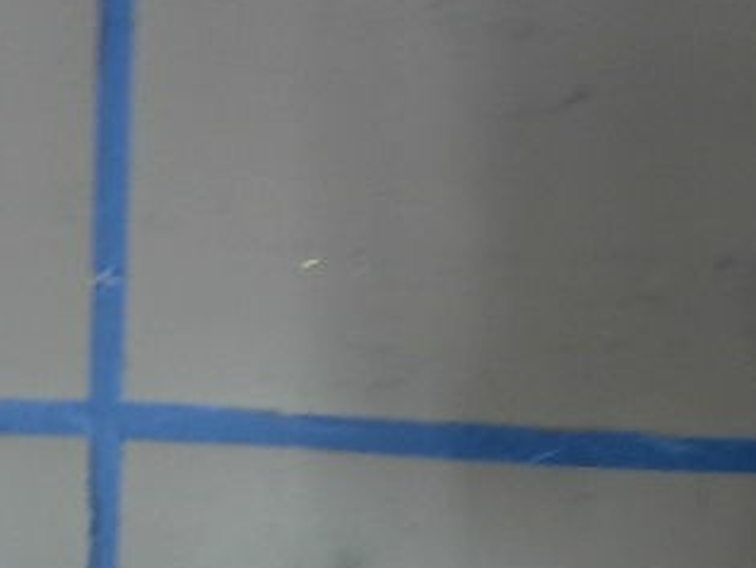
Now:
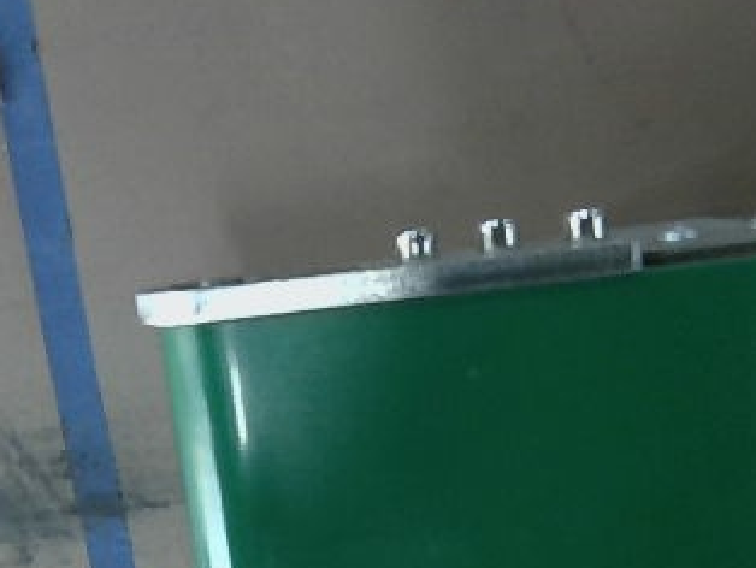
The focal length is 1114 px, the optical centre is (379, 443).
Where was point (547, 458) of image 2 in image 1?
out of view
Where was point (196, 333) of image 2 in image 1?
out of view
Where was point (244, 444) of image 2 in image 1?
out of view
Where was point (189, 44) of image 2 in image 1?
out of view
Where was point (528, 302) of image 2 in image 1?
out of view
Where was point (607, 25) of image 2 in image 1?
out of view
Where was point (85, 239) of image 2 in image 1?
out of view
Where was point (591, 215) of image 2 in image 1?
out of view
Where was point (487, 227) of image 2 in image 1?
out of view
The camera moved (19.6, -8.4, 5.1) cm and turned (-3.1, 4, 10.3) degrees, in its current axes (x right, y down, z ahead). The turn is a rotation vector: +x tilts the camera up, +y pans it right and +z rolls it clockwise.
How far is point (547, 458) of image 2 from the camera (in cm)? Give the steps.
Match in image 1: out of view, so can't triangulate
Estimated depth ≈ 18.5 cm
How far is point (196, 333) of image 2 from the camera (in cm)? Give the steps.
Match in image 1: out of view, so can't triangulate
Estimated depth ≈ 17.7 cm
